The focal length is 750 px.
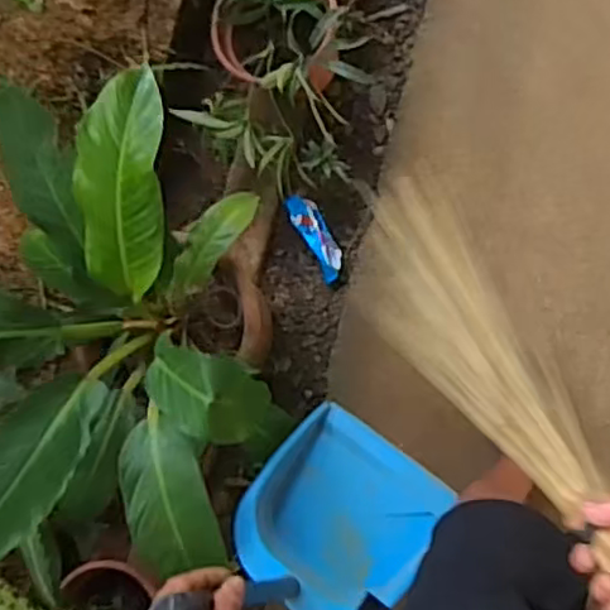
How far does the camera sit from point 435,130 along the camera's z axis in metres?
1.354

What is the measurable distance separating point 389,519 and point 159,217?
1.730ft

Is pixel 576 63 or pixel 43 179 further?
pixel 576 63

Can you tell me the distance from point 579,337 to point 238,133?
26.35 inches

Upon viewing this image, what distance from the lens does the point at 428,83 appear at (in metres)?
1.364

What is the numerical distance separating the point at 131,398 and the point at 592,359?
74.8cm

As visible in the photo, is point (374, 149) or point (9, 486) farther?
point (374, 149)

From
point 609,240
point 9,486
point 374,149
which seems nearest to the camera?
point 9,486

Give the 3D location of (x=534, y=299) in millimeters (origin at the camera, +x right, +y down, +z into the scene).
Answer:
(400, -9, 1265)

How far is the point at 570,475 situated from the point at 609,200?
761mm

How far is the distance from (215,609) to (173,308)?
0.650m

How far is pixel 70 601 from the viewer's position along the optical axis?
124.8 cm

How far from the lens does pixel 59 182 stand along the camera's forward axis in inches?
40.32

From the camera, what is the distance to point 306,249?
1.414m

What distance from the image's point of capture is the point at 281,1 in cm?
122.5

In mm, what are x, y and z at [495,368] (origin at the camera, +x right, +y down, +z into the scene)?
(195, 65, 745)

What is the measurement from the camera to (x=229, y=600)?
0.615 metres

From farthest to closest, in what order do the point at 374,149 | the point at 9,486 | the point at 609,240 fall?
1. the point at 374,149
2. the point at 609,240
3. the point at 9,486

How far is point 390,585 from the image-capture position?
1.031 m

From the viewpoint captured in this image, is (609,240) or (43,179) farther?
(609,240)

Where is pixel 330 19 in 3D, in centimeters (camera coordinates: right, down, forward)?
(4.8, -45.8, 126.5)

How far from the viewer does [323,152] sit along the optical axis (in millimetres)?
1305

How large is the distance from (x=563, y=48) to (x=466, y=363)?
0.765 m
